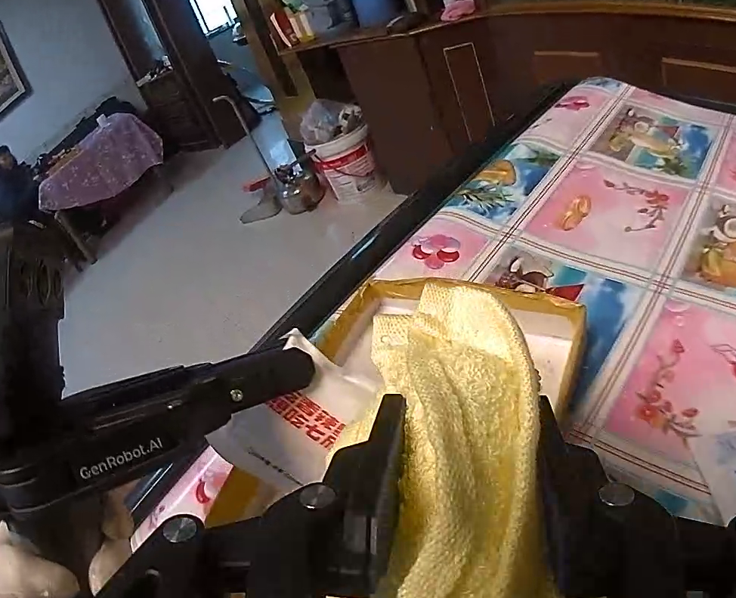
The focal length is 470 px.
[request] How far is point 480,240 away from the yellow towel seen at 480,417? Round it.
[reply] 33 centimetres
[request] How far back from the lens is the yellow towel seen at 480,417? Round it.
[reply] 11 centimetres
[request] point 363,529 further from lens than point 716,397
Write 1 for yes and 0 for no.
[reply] 0
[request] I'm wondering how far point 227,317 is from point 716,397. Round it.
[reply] 190 centimetres
